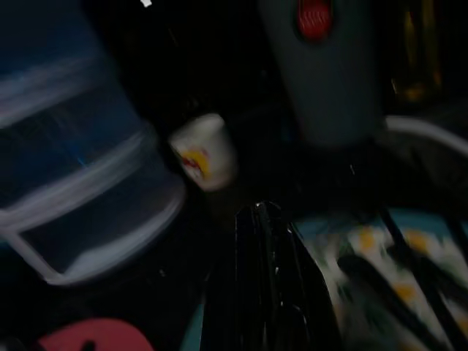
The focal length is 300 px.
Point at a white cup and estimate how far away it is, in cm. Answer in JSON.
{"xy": [202, 145], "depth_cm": 40.3}
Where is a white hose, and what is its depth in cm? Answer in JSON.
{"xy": [405, 124], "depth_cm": 39.7}
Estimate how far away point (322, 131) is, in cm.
39.2
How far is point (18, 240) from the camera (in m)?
0.319
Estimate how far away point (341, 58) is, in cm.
33.2
